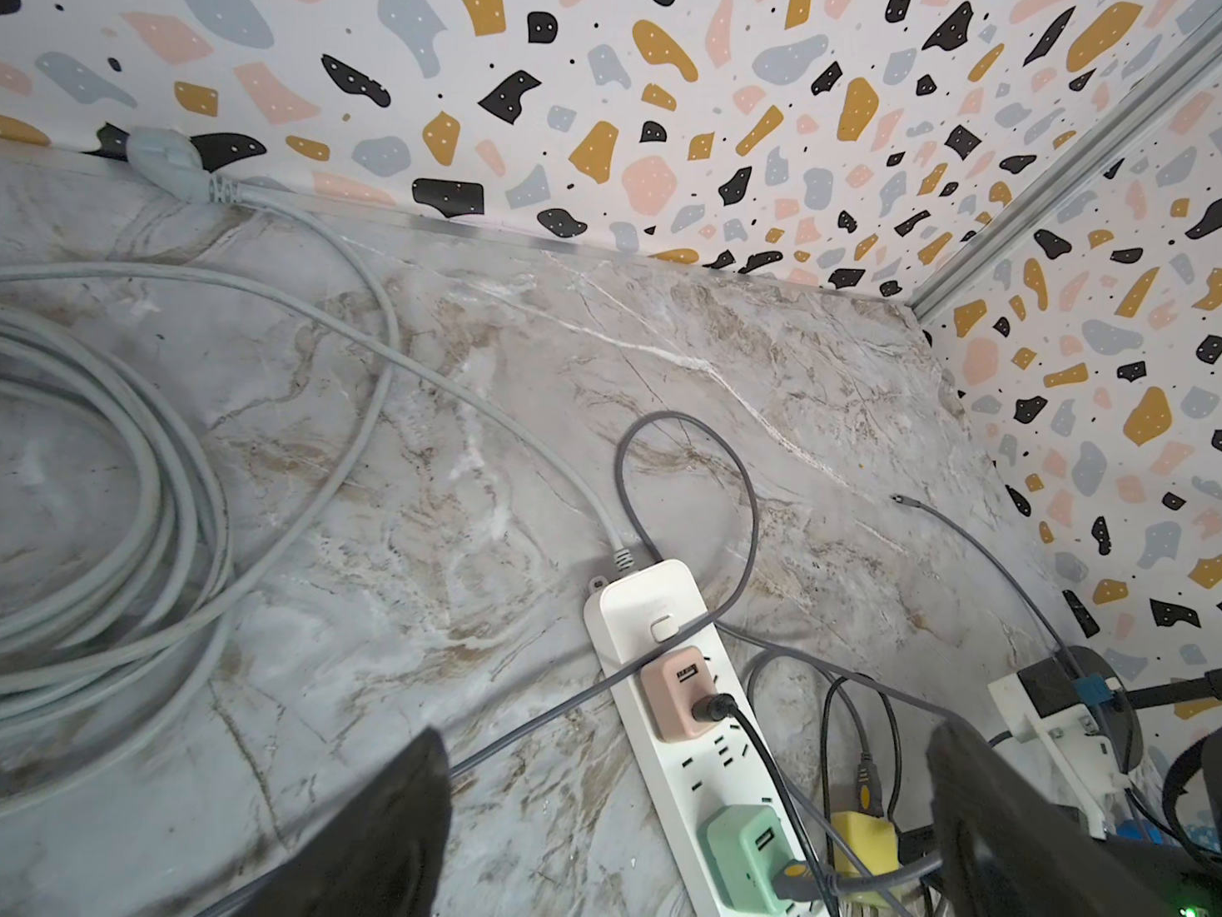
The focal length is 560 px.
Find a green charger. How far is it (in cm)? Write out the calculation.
Location: (738, 835)
Endpoints: (714, 877), (788, 846)
Span in the image = √((788 − 714)² + (877 − 846)²) = 80 px
Real span ≈ 4.4 cm
Distance from the camera = focal length × real span / span in the image = 560 × 4.4 / 80 = 30.8 cm
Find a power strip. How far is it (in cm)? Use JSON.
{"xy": [706, 773], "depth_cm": 32.8}
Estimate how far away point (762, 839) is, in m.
0.28
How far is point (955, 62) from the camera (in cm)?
52.0
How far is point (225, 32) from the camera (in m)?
0.32
